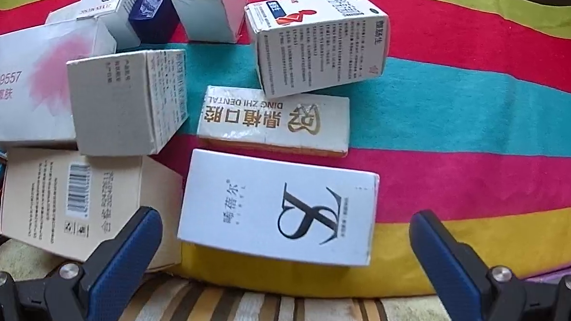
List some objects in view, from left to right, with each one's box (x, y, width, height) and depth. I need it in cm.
beige box: [0, 148, 183, 123]; 10.1 cm
white box: [68, 49, 119, 107]; 10.2 cm
white box: [197, 86, 152, 70]; 15.1 cm

